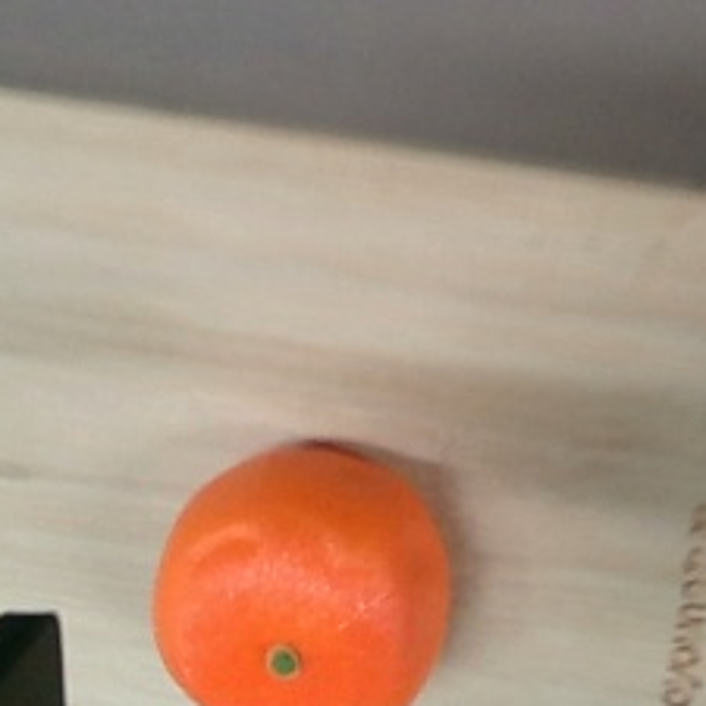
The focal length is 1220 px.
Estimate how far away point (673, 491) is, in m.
0.332
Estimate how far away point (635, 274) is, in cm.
31.9
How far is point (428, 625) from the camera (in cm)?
30.4
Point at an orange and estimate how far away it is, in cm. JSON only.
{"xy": [299, 597], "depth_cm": 28.8}
